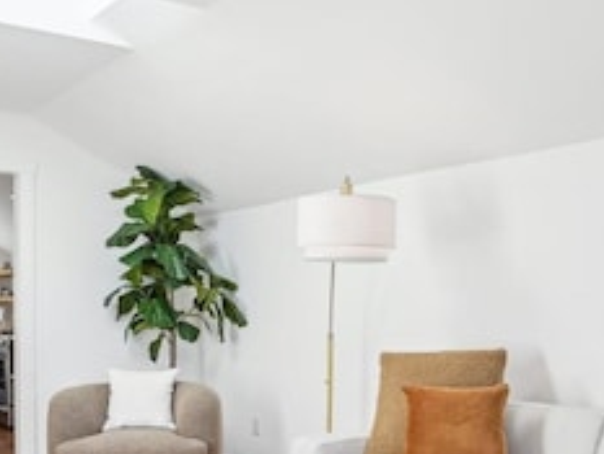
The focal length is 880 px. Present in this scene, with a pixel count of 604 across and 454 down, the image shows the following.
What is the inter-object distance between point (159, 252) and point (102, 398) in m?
1.07

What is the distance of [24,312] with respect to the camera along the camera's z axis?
5805 mm

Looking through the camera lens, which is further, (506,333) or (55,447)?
(55,447)

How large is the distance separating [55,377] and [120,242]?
1008 mm

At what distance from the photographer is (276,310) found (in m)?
5.51

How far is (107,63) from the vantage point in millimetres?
4794

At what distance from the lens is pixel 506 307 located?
3988mm

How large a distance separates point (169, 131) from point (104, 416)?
5.55ft

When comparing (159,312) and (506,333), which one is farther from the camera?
(159,312)

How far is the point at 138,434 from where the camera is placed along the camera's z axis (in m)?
4.76

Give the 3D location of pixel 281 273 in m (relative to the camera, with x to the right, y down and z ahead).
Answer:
(-0.12, 0.30, 5.47)

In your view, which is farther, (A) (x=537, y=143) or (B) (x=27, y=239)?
(B) (x=27, y=239)

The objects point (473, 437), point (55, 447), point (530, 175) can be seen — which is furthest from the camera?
point (55, 447)

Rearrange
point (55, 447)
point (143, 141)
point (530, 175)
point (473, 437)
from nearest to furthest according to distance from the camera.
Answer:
1. point (473, 437)
2. point (530, 175)
3. point (55, 447)
4. point (143, 141)

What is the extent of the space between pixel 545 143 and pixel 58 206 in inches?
136

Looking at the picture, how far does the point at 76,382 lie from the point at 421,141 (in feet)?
10.2

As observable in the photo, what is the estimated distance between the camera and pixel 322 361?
5103mm

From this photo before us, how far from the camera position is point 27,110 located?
5.81m

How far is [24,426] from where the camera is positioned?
570 centimetres

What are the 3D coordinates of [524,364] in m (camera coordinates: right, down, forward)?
(1.01, 0.62, 3.86)

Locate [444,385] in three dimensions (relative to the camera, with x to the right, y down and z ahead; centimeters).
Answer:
(59, 66, 357)

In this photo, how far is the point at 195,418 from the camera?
4.83 meters

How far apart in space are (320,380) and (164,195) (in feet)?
5.25
